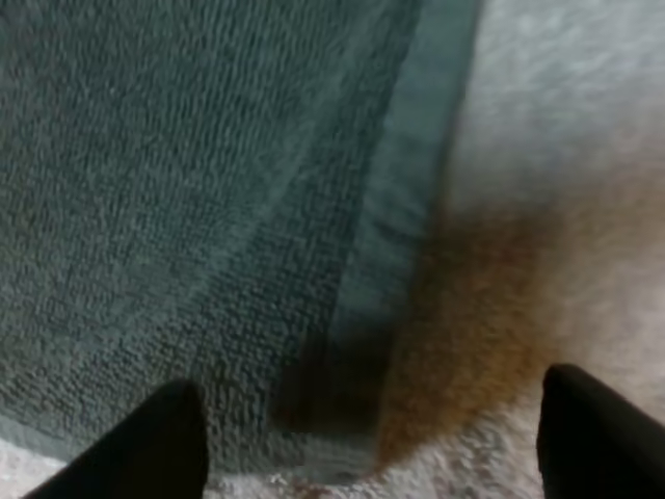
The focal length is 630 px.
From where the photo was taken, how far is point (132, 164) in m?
0.15

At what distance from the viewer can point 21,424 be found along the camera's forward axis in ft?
0.53

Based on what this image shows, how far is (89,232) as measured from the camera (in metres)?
0.15

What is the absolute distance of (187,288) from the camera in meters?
0.15

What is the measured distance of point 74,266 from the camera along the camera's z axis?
15.5 centimetres

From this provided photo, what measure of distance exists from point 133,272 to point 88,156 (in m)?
0.03

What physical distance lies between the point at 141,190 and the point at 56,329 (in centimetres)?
4.1

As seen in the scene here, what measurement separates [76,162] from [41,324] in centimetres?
4.1

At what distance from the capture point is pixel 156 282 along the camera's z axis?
150 millimetres

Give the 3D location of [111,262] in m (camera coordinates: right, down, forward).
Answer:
(-0.056, 0.000, 0.153)

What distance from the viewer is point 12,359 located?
0.16 metres

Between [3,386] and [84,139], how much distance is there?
66 millimetres

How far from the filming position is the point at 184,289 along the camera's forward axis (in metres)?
0.15

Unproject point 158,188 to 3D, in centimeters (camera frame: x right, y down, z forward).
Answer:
(-4.4, -1.7, 14.9)

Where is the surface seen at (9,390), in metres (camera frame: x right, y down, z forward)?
(-0.084, 0.033, 0.160)

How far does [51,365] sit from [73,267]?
0.082ft

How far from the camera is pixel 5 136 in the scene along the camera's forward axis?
0.517 ft

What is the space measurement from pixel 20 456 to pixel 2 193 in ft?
0.23
